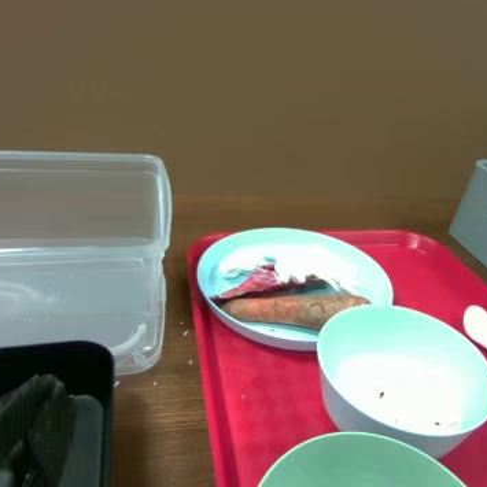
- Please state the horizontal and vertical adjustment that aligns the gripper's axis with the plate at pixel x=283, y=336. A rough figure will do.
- Left by 2 millimeters, then down by 161 millimeters.
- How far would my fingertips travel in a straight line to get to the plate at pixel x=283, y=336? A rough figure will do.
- Around 277 millimeters.
